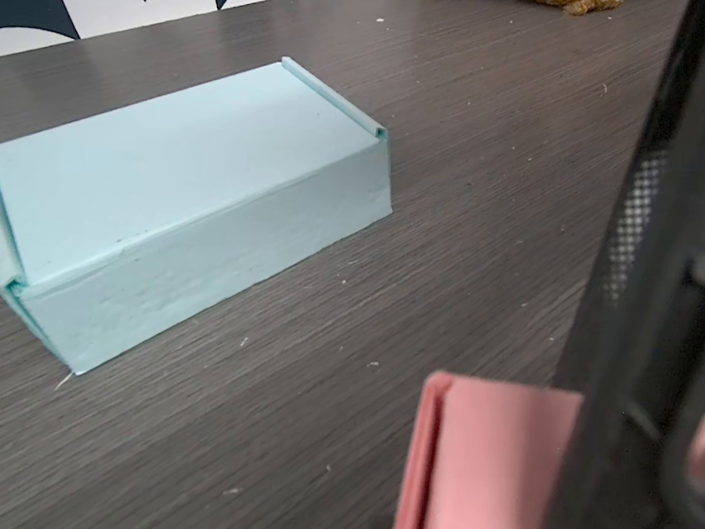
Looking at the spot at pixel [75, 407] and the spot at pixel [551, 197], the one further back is the spot at pixel [551, 197].
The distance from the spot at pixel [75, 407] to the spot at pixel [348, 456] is 0.102 meters.
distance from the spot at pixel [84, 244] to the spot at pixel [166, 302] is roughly 0.034 meters
